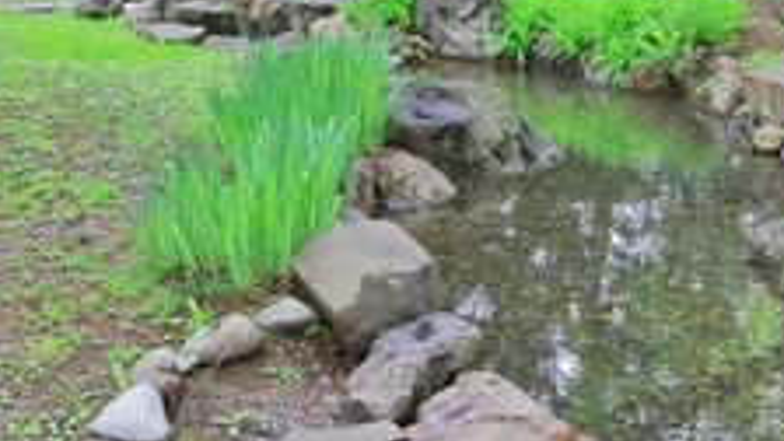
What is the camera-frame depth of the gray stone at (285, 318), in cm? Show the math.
Edges: (256, 320), (317, 313)
True size parallel to the image plane: about 20.4 cm
Size in pixels = sqrt((317 - 256)^2 + (320 - 313)^2) = 61 px
Focal length: about 1110 px
Depth = focal length * true size / size in pixels = 1110 * 20.4 / 61 = 371.2 cm
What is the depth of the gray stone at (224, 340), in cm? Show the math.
Edges: (183, 353), (263, 330)
True size parallel to the image plane: about 26.1 cm
Size in pixels = sqrt((263 - 183)^2 + (353 - 330)^2) = 83 px
Depth = focal length * true size / size in pixels = 1110 * 26.1 / 83 = 349.0 cm
